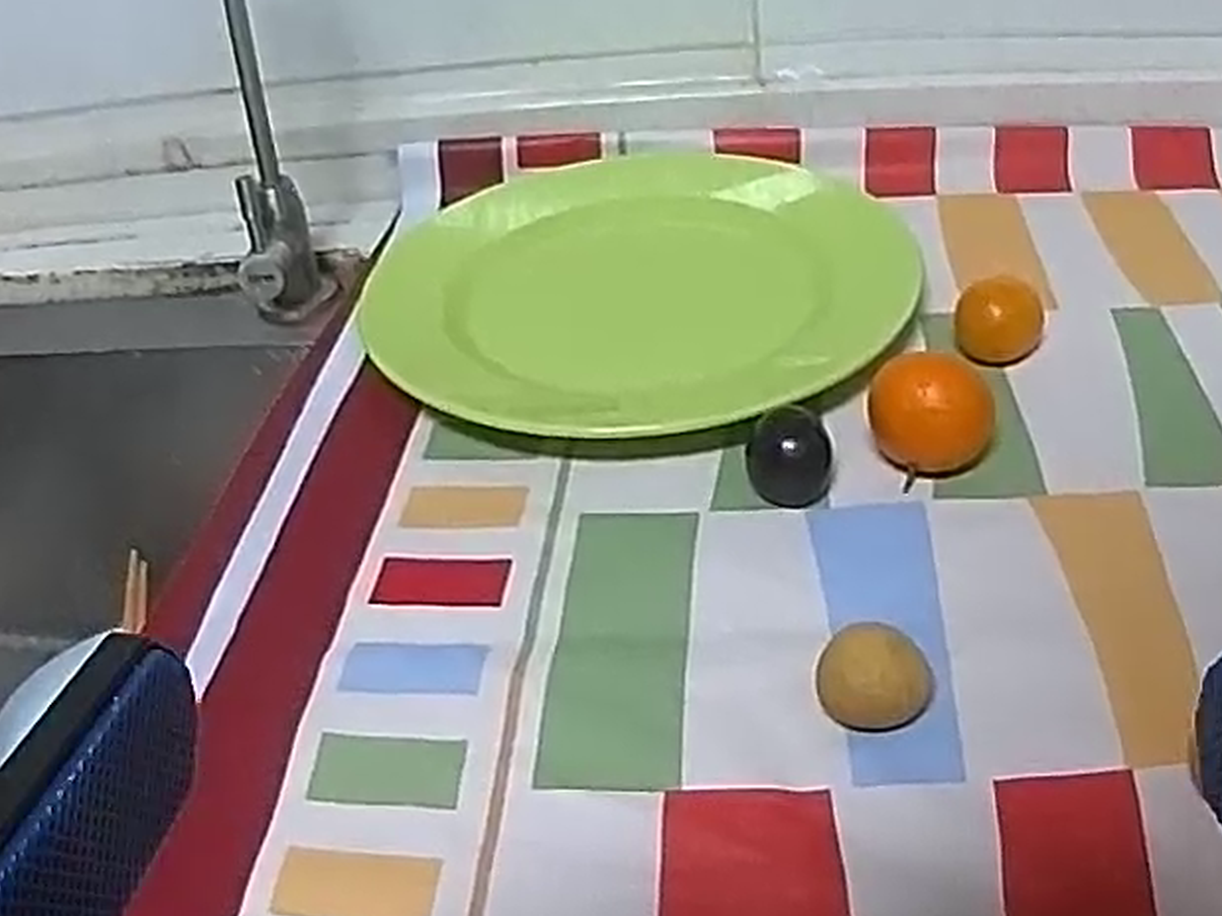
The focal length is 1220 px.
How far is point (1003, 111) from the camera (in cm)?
57.0
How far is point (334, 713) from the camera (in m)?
0.302
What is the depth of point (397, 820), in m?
0.272
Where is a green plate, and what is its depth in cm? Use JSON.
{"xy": [516, 324], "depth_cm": 46.6}
